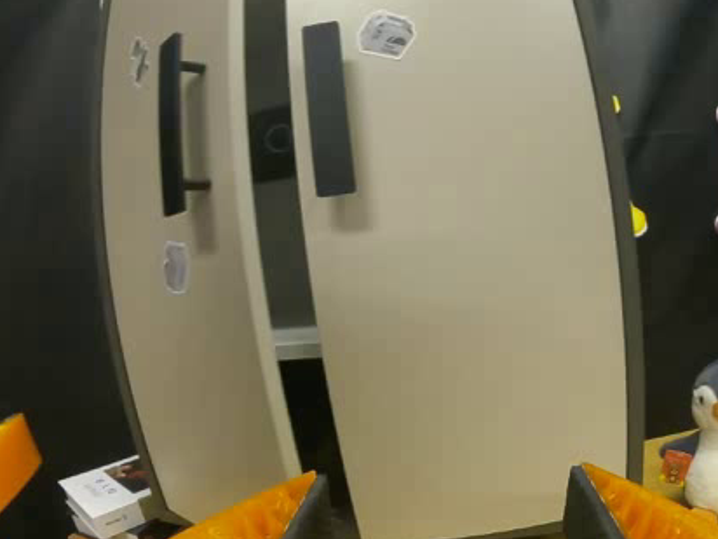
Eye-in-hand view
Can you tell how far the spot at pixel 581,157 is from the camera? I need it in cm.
about 37.2cm
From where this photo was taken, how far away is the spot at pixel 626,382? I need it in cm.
about 37.3cm
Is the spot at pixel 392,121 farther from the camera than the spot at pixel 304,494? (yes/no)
yes
